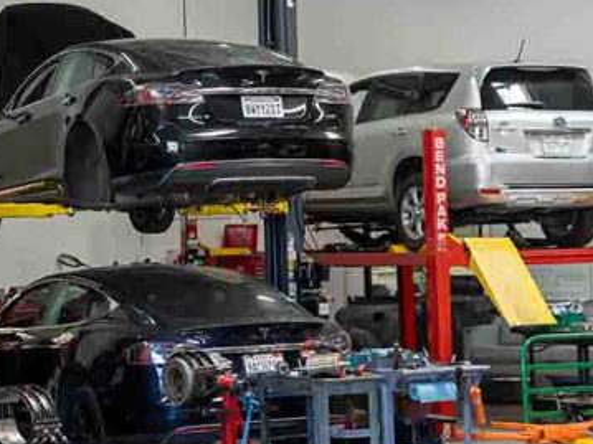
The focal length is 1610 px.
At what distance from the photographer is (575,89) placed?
1240 centimetres

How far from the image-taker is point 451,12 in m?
20.3

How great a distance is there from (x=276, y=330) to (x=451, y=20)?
10877 mm

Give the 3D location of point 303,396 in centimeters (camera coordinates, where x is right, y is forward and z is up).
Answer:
(4, 1006, -108)

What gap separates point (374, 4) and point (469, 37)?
152 centimetres

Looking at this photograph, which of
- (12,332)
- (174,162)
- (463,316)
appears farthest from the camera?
(463,316)

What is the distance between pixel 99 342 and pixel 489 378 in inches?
259

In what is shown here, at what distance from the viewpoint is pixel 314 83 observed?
9683mm

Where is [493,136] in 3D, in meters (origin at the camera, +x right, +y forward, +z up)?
(1.43, 12.01, 0.63)

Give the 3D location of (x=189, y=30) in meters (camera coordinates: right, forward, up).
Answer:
(-1.37, 20.49, 2.45)

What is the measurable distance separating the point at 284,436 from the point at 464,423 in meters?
1.08

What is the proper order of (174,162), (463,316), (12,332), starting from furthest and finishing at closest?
1. (463,316)
2. (12,332)
3. (174,162)

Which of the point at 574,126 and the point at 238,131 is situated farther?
the point at 574,126

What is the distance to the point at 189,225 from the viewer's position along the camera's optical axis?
1902 centimetres

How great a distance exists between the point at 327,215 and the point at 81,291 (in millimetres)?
3509

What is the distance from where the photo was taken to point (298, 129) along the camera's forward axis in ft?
31.1

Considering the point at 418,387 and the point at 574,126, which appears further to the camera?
the point at 574,126

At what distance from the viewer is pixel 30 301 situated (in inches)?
455

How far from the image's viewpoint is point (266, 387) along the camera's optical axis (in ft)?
30.4

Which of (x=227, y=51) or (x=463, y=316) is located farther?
(x=463, y=316)

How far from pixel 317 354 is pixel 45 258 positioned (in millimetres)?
9241

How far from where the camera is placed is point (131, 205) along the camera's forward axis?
9.68 m

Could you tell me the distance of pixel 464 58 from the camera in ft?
65.7
